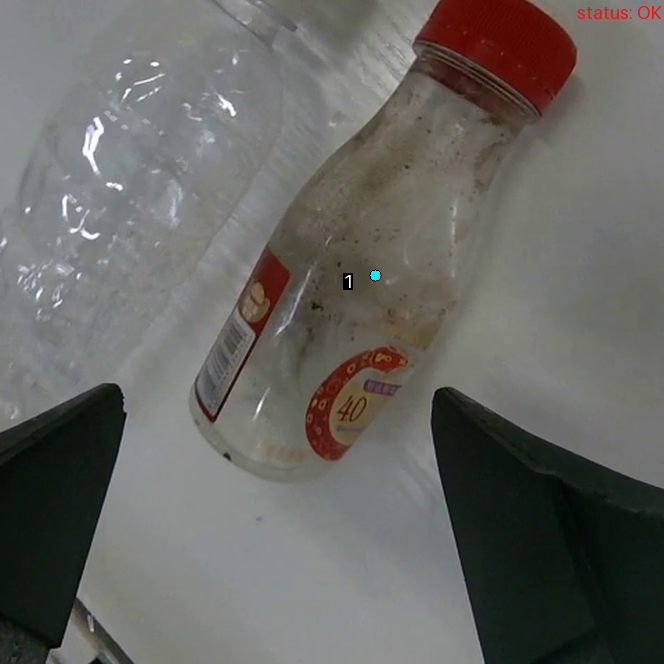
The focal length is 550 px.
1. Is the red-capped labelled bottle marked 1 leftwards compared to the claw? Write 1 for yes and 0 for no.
0
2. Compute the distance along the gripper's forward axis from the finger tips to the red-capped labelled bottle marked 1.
Around 1 in forward.
